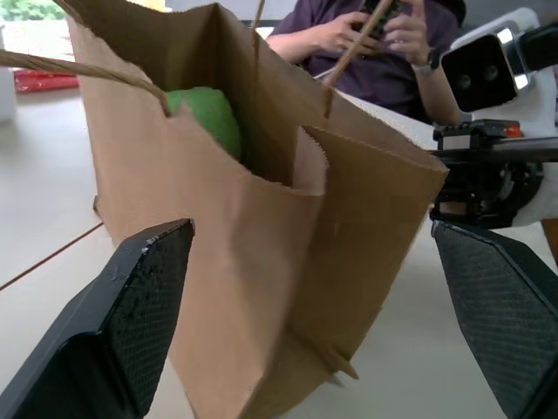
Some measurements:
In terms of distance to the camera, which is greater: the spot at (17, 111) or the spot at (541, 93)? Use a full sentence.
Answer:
For the spot at (17, 111) versus the spot at (541, 93), the deeper object is the spot at (17, 111).
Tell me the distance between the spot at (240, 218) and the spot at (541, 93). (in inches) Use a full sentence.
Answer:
Measured in 3D, the distance from the spot at (240, 218) to the spot at (541, 93) is 7.9 in.
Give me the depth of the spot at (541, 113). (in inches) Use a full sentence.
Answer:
The camera's distance to the spot at (541, 113) comes out to 7.9 in.
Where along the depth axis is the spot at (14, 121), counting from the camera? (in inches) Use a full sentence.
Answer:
In camera coordinates, the spot at (14, 121) has a depth of 13.9 in.
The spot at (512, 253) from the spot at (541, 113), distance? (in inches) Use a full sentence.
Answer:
A string stretched from the spot at (512, 253) to the spot at (541, 113) would measure 7.0 in.
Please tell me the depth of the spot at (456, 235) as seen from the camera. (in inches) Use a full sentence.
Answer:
Seen from the camera, the spot at (456, 235) lies at a depth of 3.6 in.
